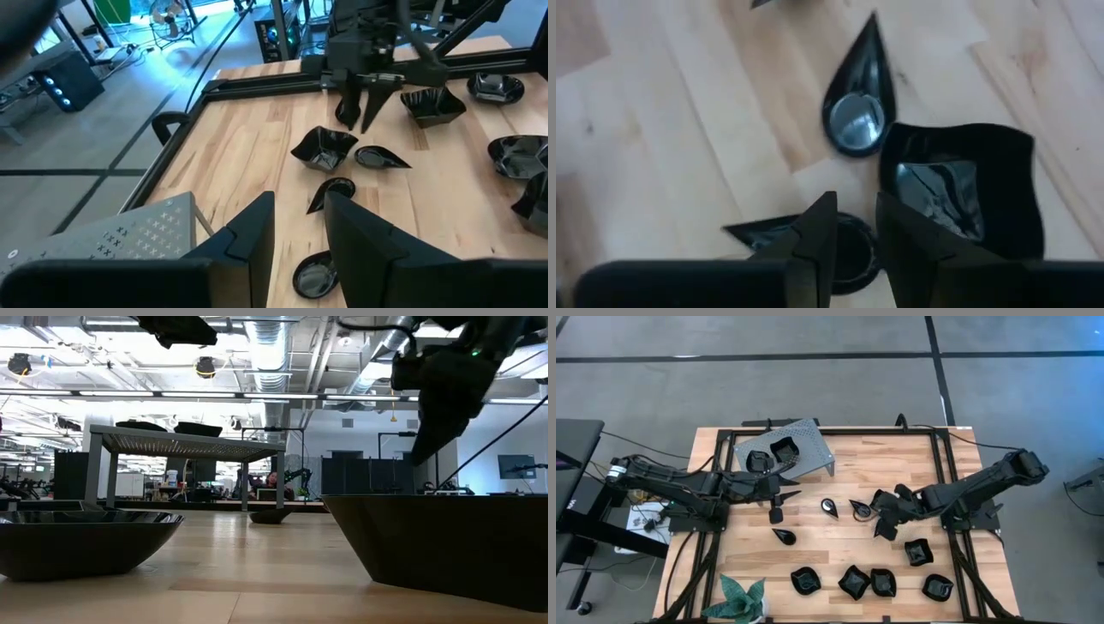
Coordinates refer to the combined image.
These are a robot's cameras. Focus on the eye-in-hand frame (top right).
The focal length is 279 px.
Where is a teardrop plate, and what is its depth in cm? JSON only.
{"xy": [854, 101], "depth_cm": 18.7}
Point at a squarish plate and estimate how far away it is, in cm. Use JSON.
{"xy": [959, 188], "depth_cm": 16.9}
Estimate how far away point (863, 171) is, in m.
0.191
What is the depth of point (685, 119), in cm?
20.2
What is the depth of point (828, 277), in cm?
7.8
